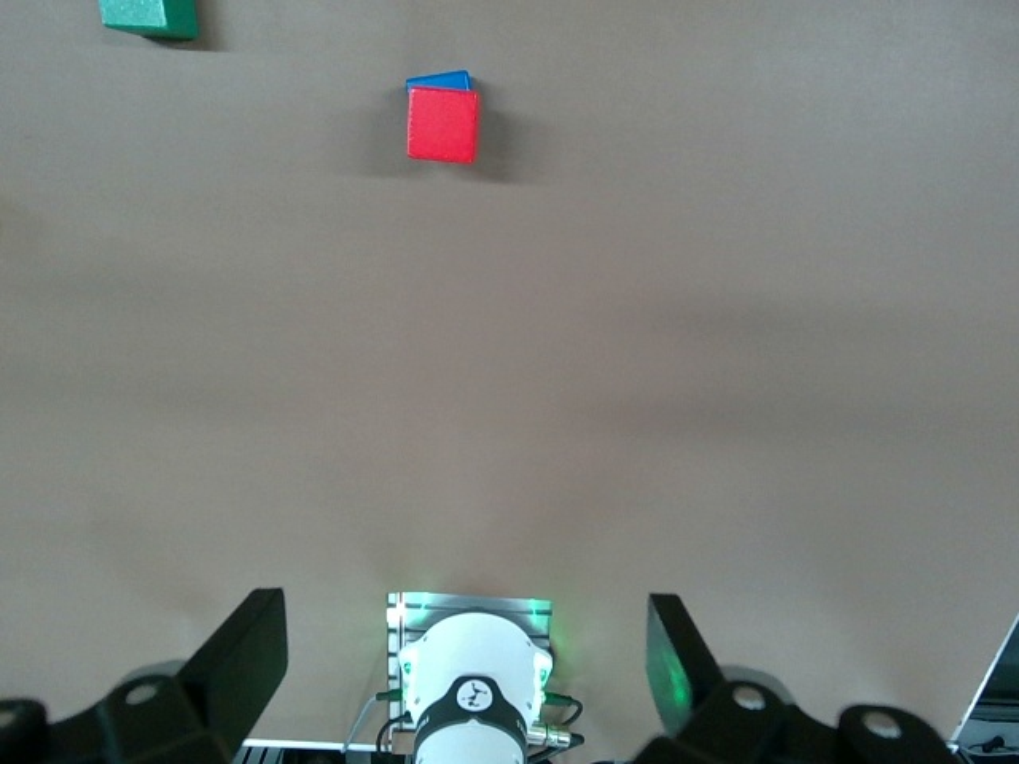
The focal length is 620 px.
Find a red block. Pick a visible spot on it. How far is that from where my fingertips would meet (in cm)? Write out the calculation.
Where the fingertips would meet: pixel (472, 608), depth ≈ 16.4 cm
Red block: pixel (440, 115), depth ≈ 44.8 cm
Ahead = object depth − fingertip depth = 44.8 − 16.4 = 28.4 cm
Right of the fingertips ≈ -4.3 cm
Down from the fingertips ≈ -25.6 cm
Total distance = √(ahead² + right² + down²) = √(28.4² + (-4.3)² + (-25.6)²) = 38.5 cm
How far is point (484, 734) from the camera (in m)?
0.60
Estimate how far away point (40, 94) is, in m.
0.52
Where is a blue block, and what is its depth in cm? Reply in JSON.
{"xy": [454, 80], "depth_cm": 47.9}
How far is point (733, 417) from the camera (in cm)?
64.3
